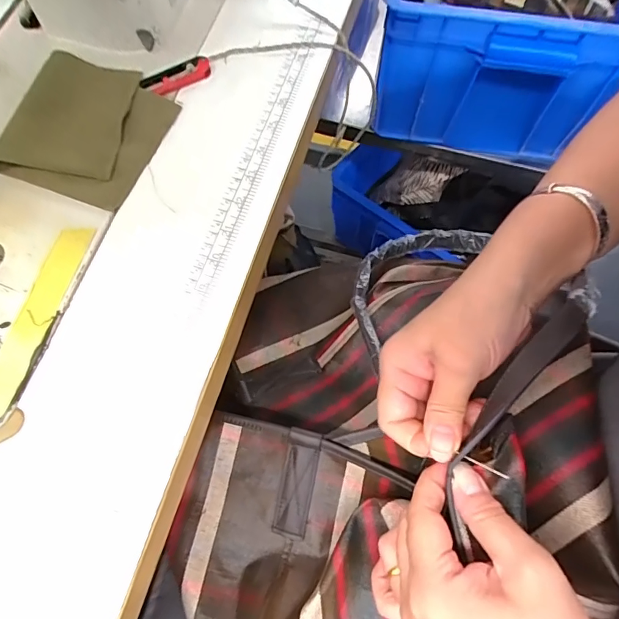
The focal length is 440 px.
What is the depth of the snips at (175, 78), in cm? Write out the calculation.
Opposite edges: (142, 88), (209, 61)
True span ~ 6.1 cm
Apparent span = sqrt((209 - 142)**2 + (88 - 61)**2) = 72 px
Distance from the camera = focal length * true span / apparent span = 440 * 6.1 / 72 = 37.3 cm
